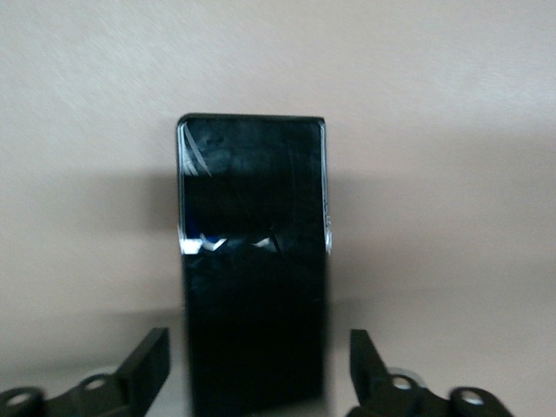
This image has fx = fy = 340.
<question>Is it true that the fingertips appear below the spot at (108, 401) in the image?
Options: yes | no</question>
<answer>no</answer>
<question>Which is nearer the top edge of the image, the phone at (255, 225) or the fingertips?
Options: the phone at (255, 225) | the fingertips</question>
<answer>the phone at (255, 225)</answer>
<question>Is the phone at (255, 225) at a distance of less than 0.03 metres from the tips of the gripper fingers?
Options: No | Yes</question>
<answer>No</answer>
